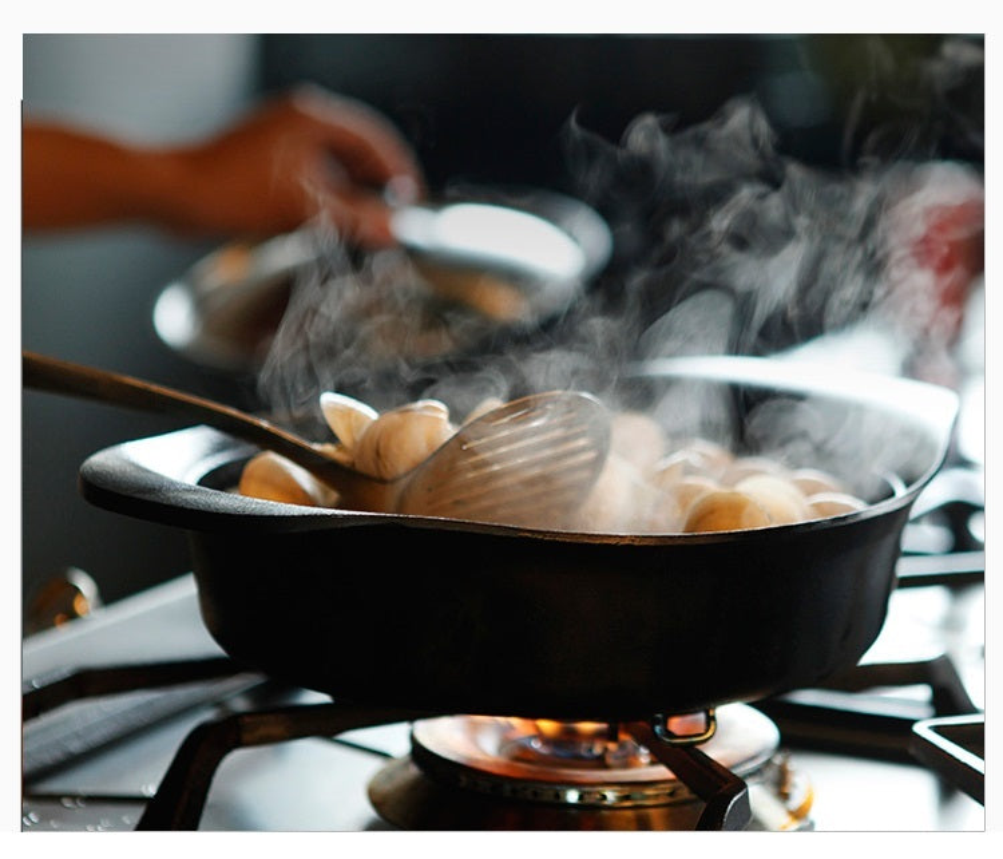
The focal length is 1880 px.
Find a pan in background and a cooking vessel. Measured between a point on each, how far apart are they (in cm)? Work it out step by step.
Pan in background: pixel (435, 273), depth ≈ 106.2 cm
Cooking vessel: pixel (562, 585), depth ≈ 64.7 cm
Gap in the image plane ≈ 15.3 cm
Depth gap = 106.2 − 64.7 = 41.5 cm
Total distance = √(gap in the image plane² + depth gap²) = √(15.3² + 41.5²) = 44.2 cm
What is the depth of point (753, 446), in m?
0.94
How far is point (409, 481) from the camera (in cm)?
71.4
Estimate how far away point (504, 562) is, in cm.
64.4
